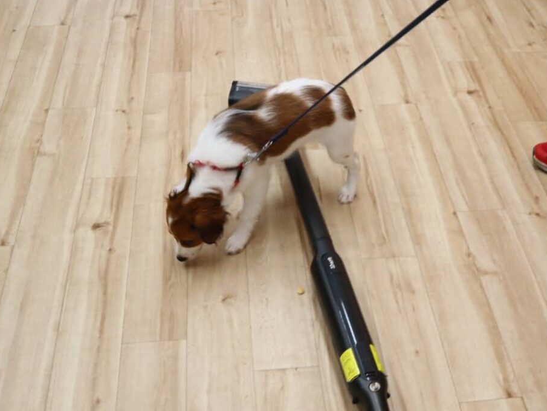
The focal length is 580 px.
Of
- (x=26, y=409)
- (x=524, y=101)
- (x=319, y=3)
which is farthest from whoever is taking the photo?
(x=319, y=3)

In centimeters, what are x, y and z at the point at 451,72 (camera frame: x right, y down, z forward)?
(75, -56, 247)

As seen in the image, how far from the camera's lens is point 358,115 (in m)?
2.27

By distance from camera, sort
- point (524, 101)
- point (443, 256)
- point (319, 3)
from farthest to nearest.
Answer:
point (319, 3) > point (524, 101) > point (443, 256)

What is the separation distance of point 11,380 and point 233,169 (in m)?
0.81

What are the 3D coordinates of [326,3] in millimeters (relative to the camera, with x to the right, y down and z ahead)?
(254, -973, 2820)

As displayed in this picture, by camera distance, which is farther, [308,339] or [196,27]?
[196,27]

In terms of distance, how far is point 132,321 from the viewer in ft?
5.49

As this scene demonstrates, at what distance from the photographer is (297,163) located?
1967 mm

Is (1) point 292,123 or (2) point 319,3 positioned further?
(2) point 319,3

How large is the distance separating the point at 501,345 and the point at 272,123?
2.95 feet

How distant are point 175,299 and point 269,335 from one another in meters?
0.30

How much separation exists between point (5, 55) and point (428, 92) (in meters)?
1.79

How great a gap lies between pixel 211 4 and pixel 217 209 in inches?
62.0

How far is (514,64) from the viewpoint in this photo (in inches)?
98.7

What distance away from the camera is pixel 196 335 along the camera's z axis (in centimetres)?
165

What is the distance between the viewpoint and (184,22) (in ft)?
8.84

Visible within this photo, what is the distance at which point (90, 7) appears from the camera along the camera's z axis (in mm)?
2768

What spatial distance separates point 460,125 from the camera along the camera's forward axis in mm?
2246

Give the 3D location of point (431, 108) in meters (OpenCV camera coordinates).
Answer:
(0.62, -0.38, 2.31)

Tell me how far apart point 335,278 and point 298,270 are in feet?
0.67

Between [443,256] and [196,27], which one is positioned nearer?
[443,256]

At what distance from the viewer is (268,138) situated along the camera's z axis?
1617 millimetres
